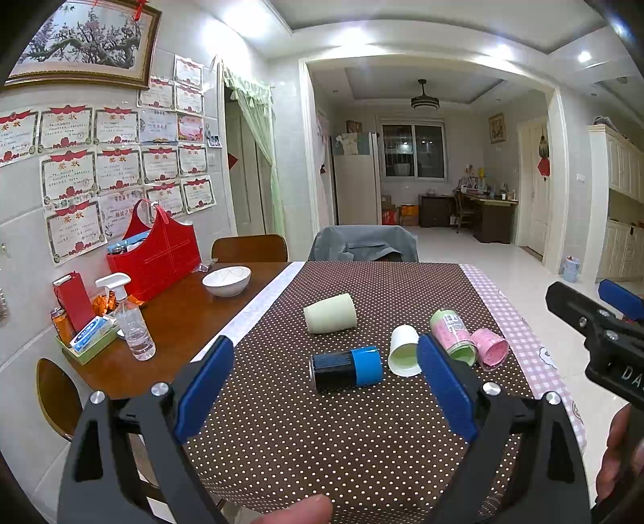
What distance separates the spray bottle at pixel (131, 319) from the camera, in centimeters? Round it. Around 44 cm.
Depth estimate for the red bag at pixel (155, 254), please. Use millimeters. Around 802 mm.
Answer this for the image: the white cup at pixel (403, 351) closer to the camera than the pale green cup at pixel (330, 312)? Yes.
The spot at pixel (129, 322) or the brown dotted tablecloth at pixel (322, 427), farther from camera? The spot at pixel (129, 322).
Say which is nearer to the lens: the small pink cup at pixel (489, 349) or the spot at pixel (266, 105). The small pink cup at pixel (489, 349).
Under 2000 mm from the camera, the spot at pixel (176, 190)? Yes.
